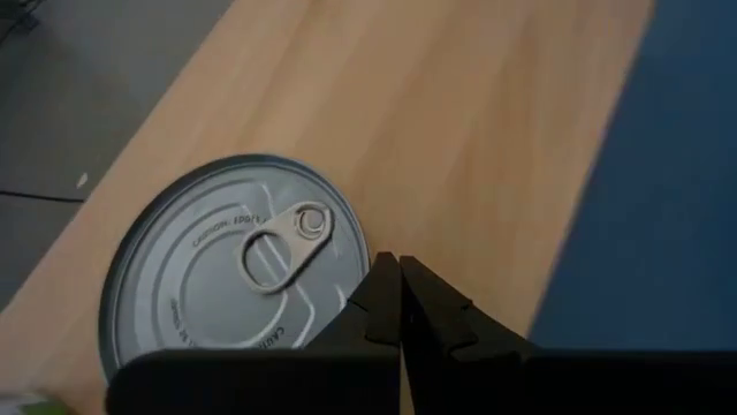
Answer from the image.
### Which direction, right or left, would a camera pan that heads away from the silver pull-tab tin at (x=209, y=265)?
Right

### If the silver pull-tab tin at (x=209, y=265) were slid sideways to the nearer side edge of the photo, which edge would it reach, right or left?
Left

